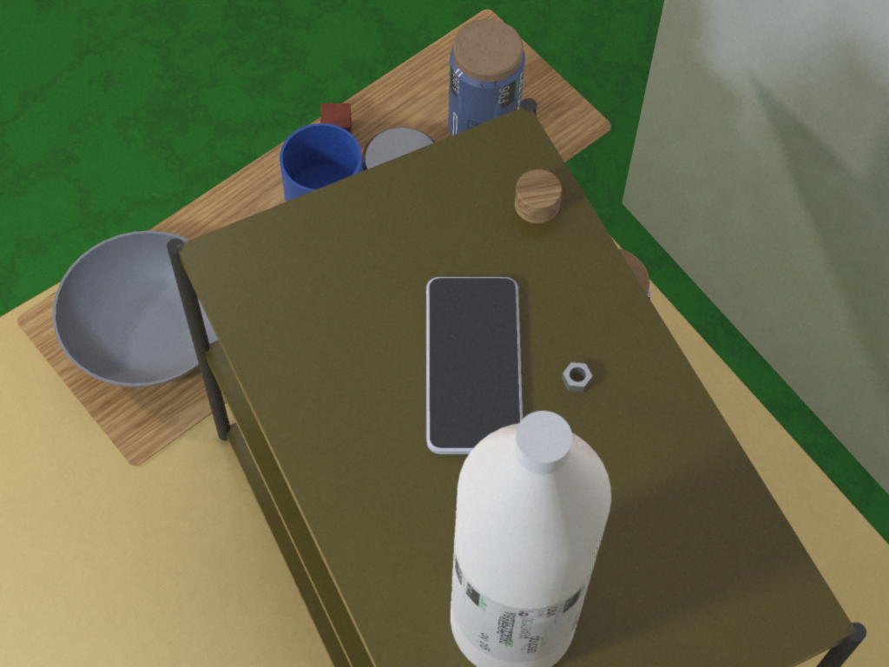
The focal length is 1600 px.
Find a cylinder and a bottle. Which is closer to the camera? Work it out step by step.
Cylinder: at (537, 196), depth ≈ 125.5 cm
Bottle: at (525, 542), depth ≈ 88.8 cm
Depths: 88.8 < 125.5
Answer: bottle
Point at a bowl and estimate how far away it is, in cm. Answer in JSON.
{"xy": [126, 313], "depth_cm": 163.5}
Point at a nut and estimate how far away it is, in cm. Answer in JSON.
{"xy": [580, 370], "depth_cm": 120.6}
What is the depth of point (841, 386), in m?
2.209
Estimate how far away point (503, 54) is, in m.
1.620
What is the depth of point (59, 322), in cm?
158.8
